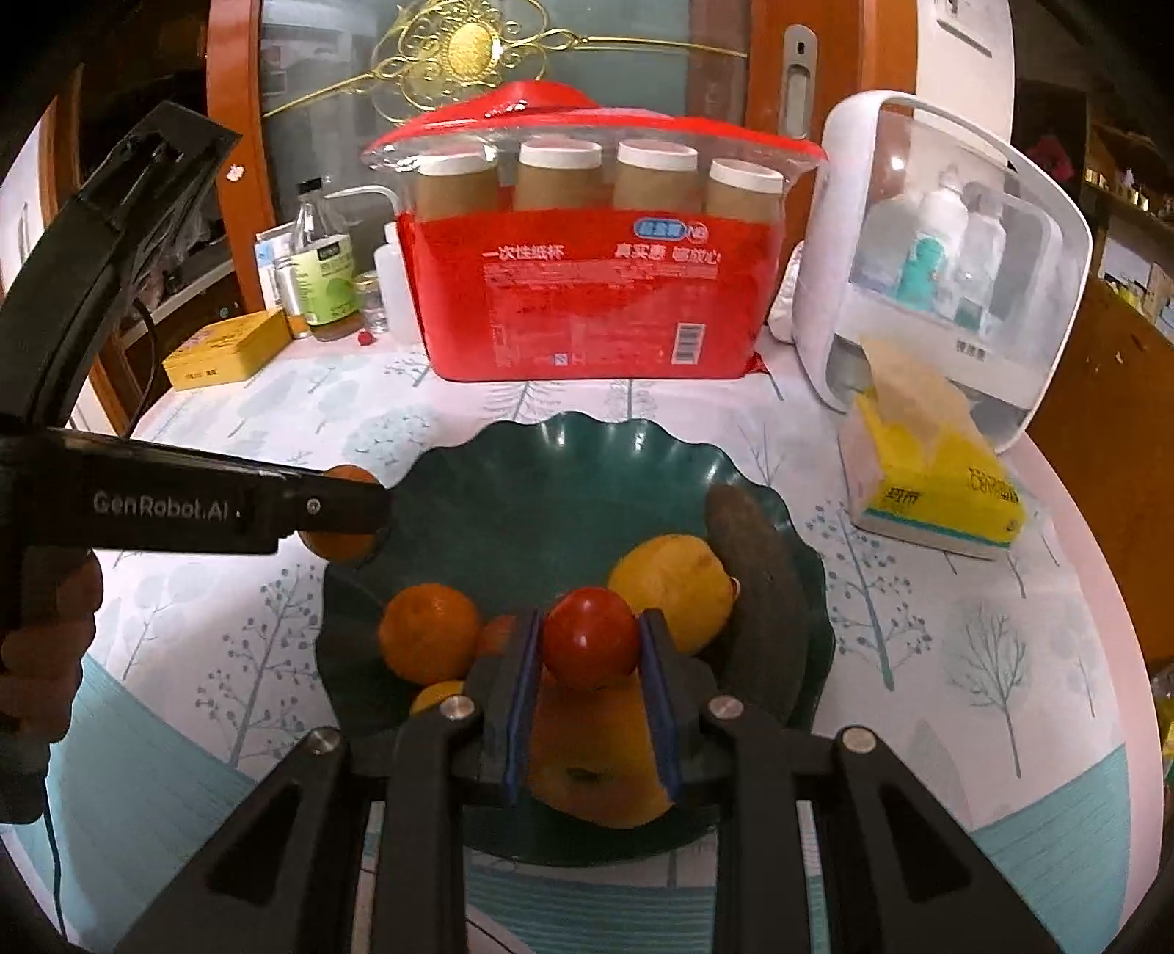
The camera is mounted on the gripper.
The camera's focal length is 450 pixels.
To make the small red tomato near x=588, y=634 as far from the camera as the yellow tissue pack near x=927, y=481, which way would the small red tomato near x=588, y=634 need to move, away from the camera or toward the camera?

away from the camera

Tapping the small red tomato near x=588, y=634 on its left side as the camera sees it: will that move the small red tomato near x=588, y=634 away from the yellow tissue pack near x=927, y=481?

no

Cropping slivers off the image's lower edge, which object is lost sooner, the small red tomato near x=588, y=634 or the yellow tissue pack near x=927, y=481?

the small red tomato

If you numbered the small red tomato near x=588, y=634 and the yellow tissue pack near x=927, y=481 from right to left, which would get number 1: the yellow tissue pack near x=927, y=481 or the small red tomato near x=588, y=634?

the yellow tissue pack

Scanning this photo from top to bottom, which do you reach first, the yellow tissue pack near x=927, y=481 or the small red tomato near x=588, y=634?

the yellow tissue pack

